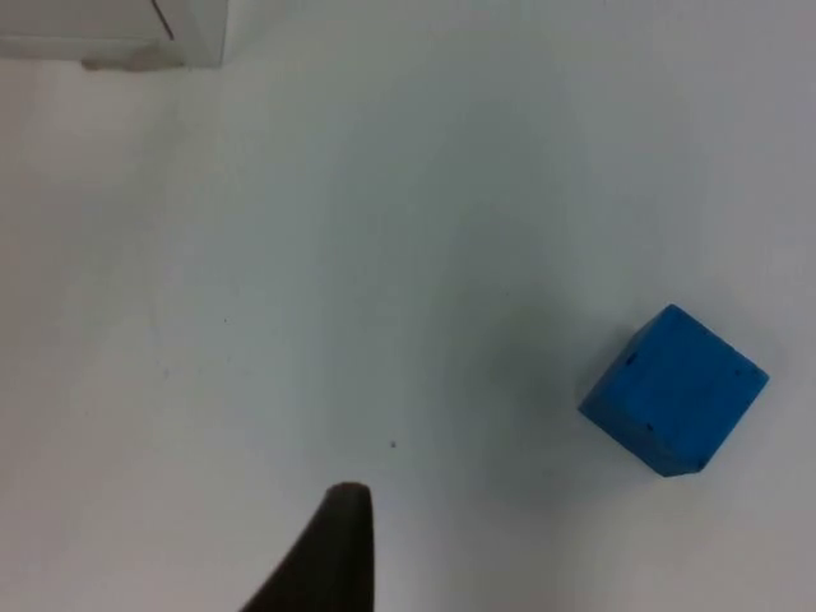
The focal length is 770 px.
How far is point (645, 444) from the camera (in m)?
0.323
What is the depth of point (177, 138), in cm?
39.6
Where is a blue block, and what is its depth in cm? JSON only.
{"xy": [675, 389], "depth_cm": 30.8}
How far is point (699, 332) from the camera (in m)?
0.314
